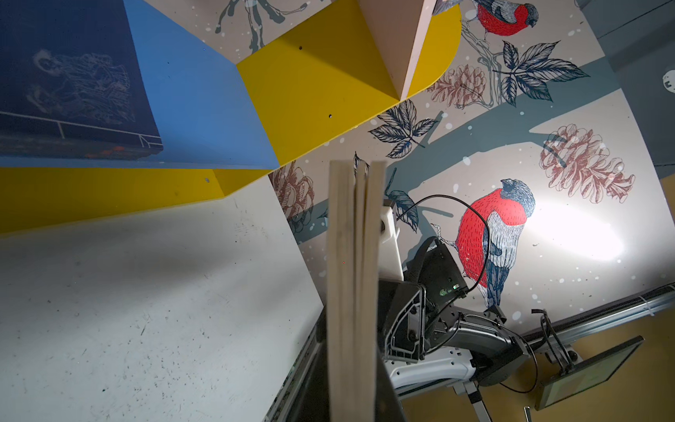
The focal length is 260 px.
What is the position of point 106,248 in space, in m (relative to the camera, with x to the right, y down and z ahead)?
(-0.266, 0.039, 0.315)

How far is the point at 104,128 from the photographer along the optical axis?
0.176 meters

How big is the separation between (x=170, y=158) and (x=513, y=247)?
818 millimetres

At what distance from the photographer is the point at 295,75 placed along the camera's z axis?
48.7 centimetres

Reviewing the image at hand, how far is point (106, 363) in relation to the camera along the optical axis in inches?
10.88

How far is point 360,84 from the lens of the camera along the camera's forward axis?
1.532 feet

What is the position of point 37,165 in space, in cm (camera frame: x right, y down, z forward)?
(-18.6, -2.7, 17.0)

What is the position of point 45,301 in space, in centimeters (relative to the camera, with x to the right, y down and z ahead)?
(-26.5, 7.6, 25.3)

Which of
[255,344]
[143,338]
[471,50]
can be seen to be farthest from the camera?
[471,50]

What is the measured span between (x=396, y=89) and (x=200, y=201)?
0.391 meters

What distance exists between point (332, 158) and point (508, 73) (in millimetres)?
531

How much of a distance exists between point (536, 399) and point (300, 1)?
1.197m

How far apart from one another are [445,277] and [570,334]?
26.31 inches

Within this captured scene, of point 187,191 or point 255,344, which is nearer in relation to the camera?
point 187,191

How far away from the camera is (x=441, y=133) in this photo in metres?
0.735

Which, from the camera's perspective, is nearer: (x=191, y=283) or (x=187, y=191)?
(x=191, y=283)

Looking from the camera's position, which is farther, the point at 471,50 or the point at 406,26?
the point at 471,50

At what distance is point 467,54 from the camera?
702mm

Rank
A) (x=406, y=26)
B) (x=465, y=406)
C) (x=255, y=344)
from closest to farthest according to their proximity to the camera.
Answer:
(x=406, y=26), (x=255, y=344), (x=465, y=406)

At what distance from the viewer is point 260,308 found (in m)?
0.531

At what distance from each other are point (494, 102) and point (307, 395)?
82.7 cm

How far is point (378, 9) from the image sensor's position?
33.2cm

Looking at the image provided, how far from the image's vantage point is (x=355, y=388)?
0.068 m
